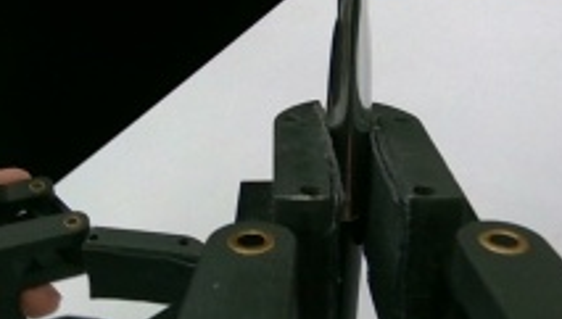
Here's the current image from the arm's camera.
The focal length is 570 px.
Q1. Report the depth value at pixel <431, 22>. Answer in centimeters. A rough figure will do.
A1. It's roughly 44 cm from the lens.

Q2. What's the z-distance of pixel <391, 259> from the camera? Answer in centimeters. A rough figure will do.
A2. Roughly 8 cm from the viewpoint.

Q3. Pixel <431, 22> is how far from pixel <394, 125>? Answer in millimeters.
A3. Best guess: 371 mm.

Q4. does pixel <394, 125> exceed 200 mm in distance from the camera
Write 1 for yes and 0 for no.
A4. 0

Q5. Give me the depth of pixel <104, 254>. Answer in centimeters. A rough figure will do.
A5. Somewhere near 17 cm.

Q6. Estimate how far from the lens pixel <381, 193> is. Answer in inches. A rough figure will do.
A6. 3 in from the camera.

